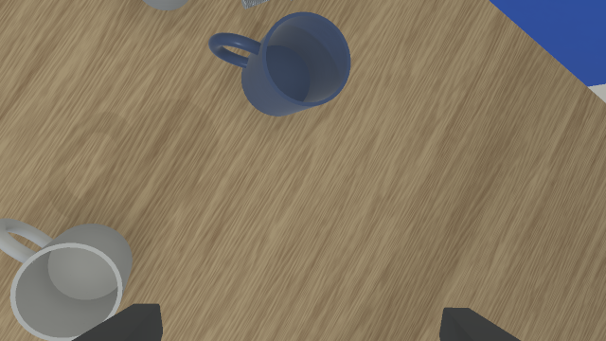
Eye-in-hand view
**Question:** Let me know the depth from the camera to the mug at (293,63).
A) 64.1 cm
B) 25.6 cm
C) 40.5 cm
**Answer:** C

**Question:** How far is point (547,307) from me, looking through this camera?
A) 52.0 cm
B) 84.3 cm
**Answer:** A

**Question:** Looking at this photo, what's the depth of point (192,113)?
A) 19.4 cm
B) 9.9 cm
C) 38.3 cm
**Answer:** C

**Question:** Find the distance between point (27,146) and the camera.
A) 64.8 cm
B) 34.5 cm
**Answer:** B

